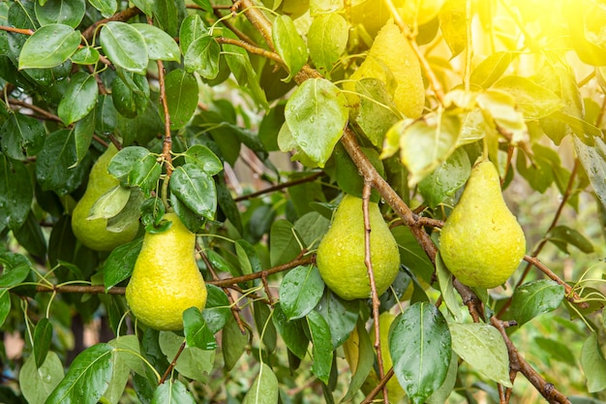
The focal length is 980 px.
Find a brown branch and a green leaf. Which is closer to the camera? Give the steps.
Brown branch: at (216, 283), depth ≈ 86.2 cm
Green leaf: at (317, 118), depth ≈ 73.3 cm
Comparison: 73.3 < 86.2
Closer to the camera: green leaf
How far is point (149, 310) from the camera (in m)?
0.766
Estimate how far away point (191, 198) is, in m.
0.742
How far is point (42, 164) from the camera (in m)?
0.961
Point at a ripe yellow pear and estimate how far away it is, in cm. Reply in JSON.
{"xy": [482, 233], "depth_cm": 70.5}
